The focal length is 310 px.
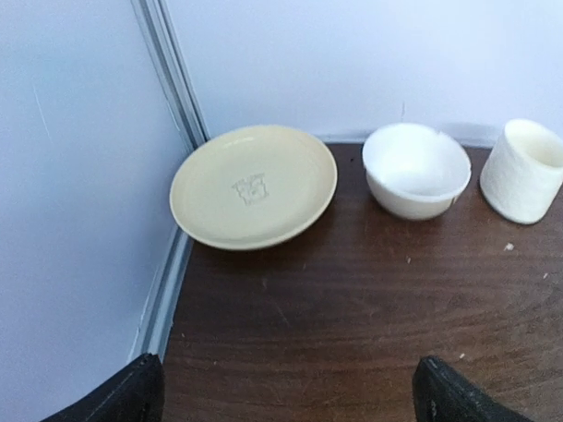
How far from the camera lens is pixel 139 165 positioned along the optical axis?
1.114ft

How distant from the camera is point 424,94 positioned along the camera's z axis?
381 millimetres

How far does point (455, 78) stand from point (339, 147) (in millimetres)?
193

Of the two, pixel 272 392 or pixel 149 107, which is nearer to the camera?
pixel 272 392

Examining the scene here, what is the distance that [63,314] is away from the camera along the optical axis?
0.677 ft

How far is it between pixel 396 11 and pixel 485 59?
0.461ft

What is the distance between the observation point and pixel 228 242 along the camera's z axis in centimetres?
30.9

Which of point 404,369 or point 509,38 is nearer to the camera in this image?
point 404,369

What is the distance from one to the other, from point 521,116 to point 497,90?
0.231 feet

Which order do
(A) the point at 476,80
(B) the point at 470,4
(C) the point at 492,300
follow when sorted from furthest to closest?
(A) the point at 476,80
(B) the point at 470,4
(C) the point at 492,300

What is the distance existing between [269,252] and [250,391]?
0.141 meters

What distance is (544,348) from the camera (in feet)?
0.673

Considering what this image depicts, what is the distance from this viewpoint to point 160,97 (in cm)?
38.1

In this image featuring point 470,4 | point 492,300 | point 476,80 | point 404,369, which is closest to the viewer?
point 404,369

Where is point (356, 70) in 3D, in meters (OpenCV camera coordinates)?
(0.098, -0.185, 0.372)

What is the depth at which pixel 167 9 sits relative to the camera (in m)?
0.323

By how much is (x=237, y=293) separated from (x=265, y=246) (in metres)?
0.054

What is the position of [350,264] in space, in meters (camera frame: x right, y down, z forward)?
(0.068, 0.053, 0.300)

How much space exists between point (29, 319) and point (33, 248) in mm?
54

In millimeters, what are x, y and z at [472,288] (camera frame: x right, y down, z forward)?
(189, 76, 262)

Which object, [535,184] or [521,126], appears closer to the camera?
[535,184]

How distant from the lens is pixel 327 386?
8.99 inches

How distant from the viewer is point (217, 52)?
0.372 m
